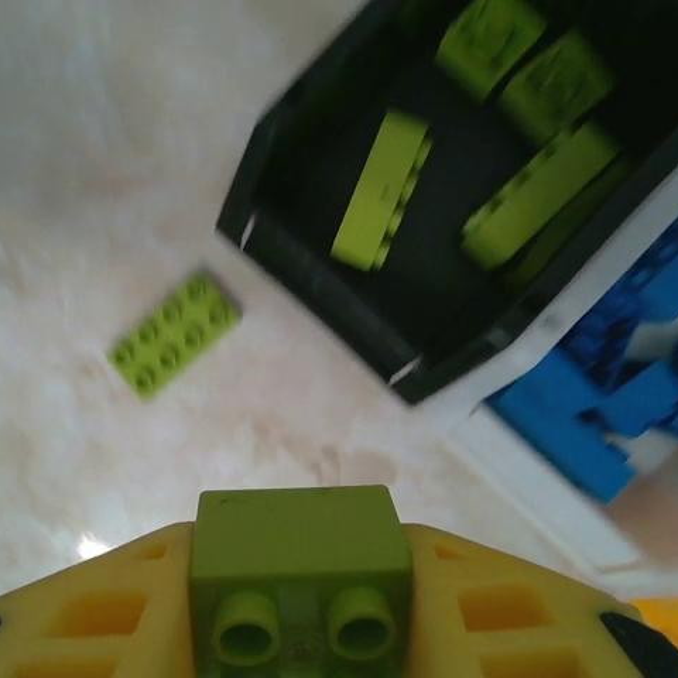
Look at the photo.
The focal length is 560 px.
Q1. Please work out how wide the lime brick at pixel column 198, row 314 is. Measure in inches.
A1. 1.2

Q2. I need the length of the lime brick at pixel column 198, row 314. Measure in inches.
A2. 2.5

